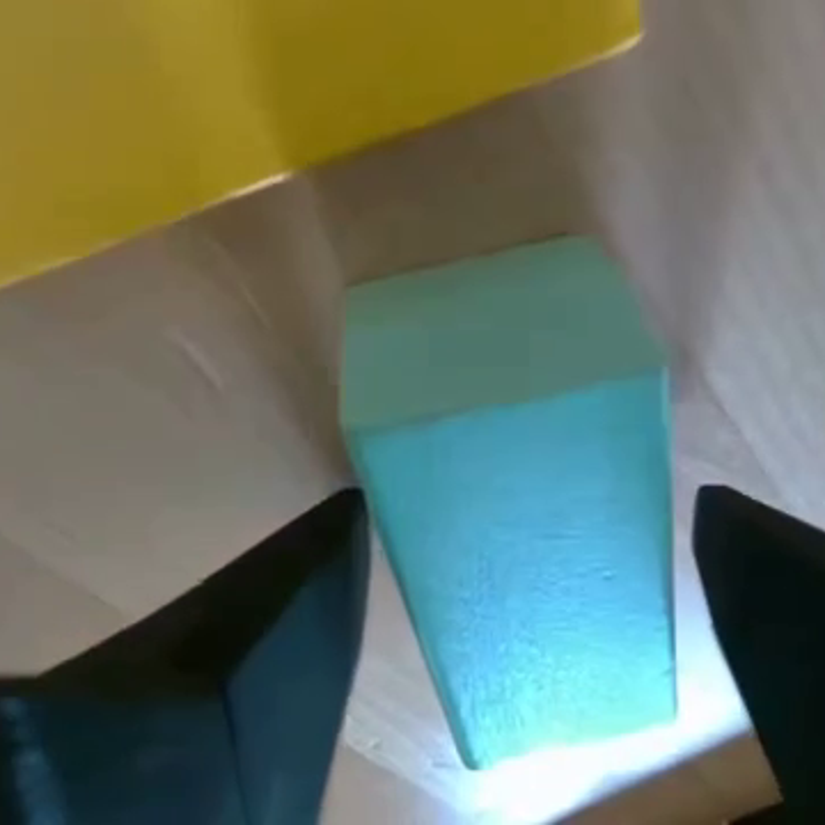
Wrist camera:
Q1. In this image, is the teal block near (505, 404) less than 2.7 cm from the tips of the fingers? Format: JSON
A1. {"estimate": false}

